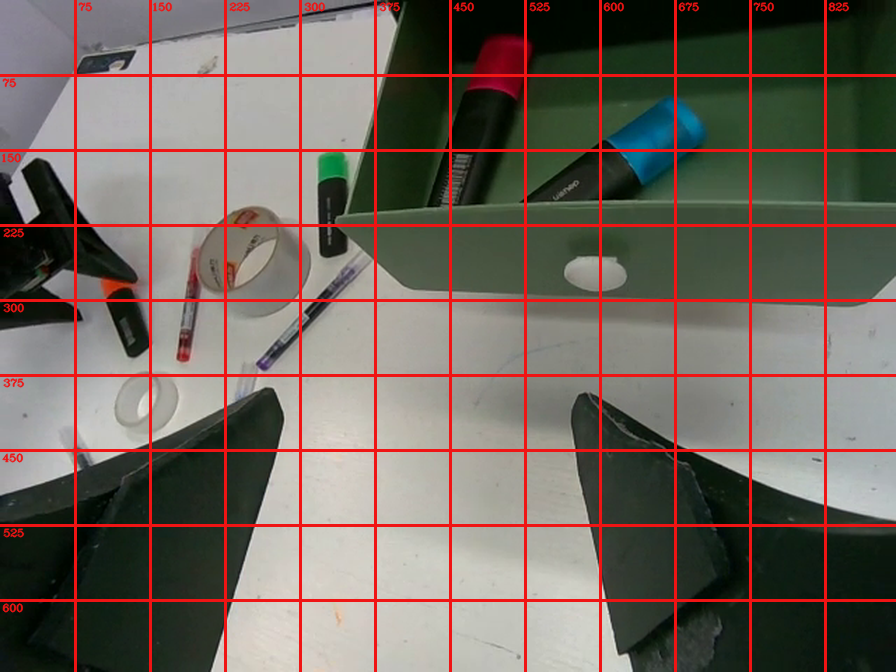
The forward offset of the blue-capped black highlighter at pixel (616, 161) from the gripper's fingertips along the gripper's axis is 0.118 meters.
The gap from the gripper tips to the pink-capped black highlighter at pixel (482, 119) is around 0.164 meters.
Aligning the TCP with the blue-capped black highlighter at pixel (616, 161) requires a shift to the right.
